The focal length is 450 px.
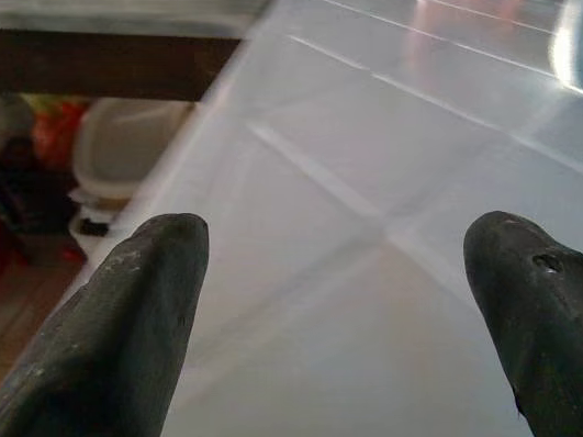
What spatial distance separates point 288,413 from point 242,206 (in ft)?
0.280

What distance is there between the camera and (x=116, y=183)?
91.3 centimetres

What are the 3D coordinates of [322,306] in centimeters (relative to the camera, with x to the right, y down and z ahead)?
(0.9, 2.7, 13.4)

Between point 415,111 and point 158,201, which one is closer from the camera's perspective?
point 158,201

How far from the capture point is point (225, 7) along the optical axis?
1.357 feet

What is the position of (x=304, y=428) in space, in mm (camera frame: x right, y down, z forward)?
(3, 50, 105)

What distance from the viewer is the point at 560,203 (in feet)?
0.575

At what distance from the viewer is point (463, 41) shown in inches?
13.44

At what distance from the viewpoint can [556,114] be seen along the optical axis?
239 millimetres

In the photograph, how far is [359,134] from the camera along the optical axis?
0.220 metres

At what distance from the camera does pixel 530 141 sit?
21.6 centimetres

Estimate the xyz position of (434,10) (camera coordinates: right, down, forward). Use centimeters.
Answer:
(13.7, -20.1, 41.5)

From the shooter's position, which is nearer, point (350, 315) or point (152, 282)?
point (152, 282)

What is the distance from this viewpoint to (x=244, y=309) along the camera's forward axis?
0.438 feet

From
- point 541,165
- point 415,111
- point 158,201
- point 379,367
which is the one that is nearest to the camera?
point 379,367

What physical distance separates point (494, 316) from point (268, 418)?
0.058 metres

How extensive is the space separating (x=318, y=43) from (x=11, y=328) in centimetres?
97.8

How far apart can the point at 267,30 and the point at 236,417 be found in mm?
323

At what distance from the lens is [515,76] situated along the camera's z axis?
0.283 meters

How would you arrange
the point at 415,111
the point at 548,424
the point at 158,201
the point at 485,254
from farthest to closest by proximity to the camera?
the point at 415,111 → the point at 158,201 → the point at 485,254 → the point at 548,424

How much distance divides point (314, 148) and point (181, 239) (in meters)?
0.131

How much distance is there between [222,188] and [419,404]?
4.45 inches

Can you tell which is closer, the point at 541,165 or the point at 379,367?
the point at 379,367
